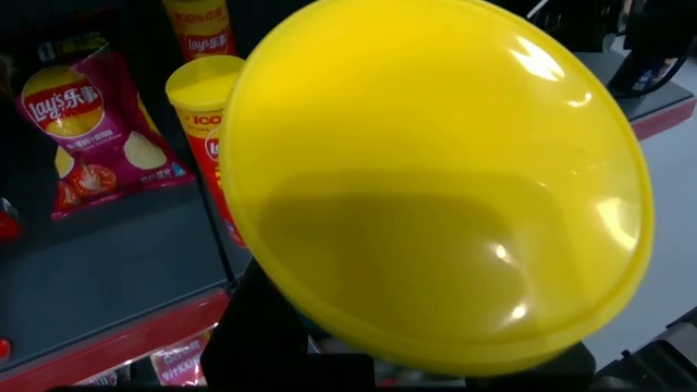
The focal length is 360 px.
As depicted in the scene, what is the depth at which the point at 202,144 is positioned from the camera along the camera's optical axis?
0.975 feet

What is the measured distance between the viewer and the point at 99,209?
1.484 feet

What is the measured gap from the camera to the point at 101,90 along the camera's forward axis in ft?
1.362

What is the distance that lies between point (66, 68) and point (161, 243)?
217mm

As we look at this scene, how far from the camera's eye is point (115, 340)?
0.357 m

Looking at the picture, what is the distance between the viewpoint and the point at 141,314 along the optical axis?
37.2cm

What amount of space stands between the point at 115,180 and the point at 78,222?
0.072 metres

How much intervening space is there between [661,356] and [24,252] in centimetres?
74.2

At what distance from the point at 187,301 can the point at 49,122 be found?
247 mm

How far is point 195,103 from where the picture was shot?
267 mm

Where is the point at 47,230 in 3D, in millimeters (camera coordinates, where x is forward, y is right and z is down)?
(432, -361, 37)

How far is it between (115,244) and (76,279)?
0.052 m

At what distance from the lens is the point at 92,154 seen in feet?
1.343

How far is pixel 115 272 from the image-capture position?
0.397m

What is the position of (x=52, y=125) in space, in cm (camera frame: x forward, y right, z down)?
(39.0, -32.1, -8.1)

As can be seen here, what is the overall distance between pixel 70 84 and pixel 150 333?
11.19 inches

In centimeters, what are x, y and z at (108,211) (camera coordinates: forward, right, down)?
(45.0, -29.9, 1.5)

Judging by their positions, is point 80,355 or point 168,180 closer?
point 80,355

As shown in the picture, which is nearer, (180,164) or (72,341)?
(72,341)

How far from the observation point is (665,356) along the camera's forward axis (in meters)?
0.404

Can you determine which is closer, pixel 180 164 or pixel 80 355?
pixel 80 355
